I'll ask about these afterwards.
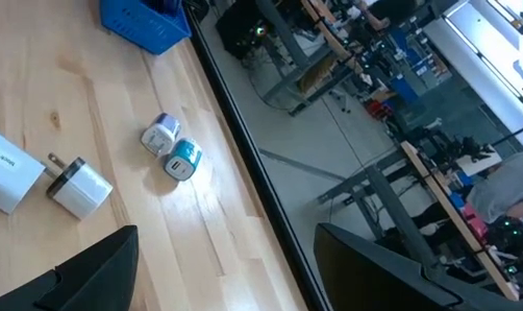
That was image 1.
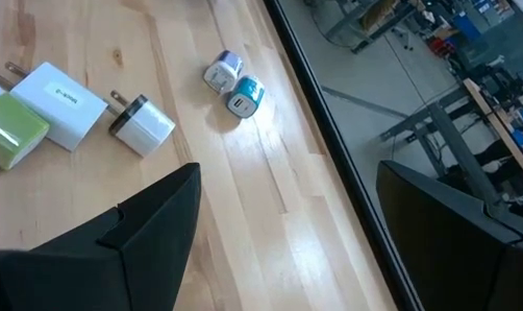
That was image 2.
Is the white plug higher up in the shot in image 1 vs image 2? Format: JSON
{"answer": "no"}

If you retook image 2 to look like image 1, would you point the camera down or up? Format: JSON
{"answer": "up"}

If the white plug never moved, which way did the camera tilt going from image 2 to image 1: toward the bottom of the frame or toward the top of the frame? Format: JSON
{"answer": "toward the top of the frame"}

